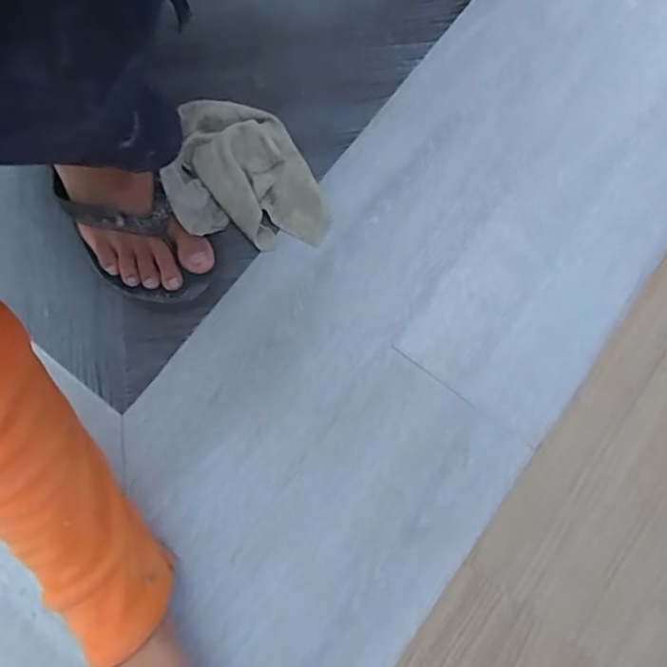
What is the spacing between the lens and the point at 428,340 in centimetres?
49.7

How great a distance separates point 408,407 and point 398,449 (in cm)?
3.8

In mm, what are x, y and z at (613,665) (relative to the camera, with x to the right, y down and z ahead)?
(217, 258, 427)

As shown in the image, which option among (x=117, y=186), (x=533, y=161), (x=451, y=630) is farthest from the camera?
(x=533, y=161)

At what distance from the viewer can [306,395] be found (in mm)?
486

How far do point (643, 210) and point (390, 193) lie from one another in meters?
0.243

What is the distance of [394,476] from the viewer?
0.469m

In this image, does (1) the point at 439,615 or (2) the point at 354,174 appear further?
(2) the point at 354,174

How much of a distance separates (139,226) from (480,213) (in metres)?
0.316

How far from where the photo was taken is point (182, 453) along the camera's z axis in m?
0.478

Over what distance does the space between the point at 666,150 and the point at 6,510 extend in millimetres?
637

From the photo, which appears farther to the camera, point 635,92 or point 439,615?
point 635,92

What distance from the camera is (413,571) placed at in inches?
17.67

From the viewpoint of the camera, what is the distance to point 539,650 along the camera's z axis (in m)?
0.430

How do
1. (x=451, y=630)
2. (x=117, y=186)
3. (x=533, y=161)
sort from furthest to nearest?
1. (x=533, y=161)
2. (x=117, y=186)
3. (x=451, y=630)

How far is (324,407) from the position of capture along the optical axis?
0.483 metres

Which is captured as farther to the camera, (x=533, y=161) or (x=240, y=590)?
(x=533, y=161)

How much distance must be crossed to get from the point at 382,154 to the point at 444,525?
0.352 meters

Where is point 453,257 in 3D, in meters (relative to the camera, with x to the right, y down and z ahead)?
(0.113, -0.072, 0.518)

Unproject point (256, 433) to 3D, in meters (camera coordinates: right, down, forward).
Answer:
(-0.068, 0.087, 0.480)

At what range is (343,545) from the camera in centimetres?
45.5

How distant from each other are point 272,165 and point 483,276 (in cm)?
22.5

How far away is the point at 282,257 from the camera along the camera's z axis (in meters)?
0.518
